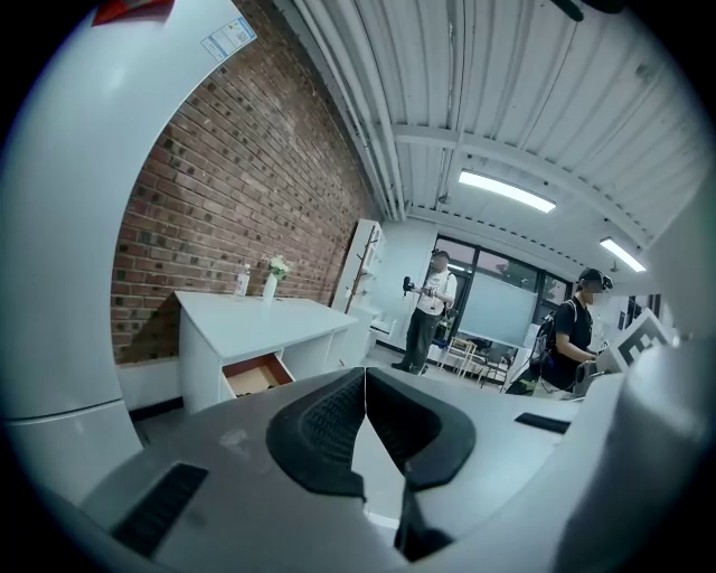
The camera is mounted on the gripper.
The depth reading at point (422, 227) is 3.24 meters.
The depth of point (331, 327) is 1.04 meters.
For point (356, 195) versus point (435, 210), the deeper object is point (435, 210).
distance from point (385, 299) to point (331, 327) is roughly 2.26 meters
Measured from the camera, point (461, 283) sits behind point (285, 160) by 2.29 meters.
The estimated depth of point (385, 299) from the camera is 3.21 meters.
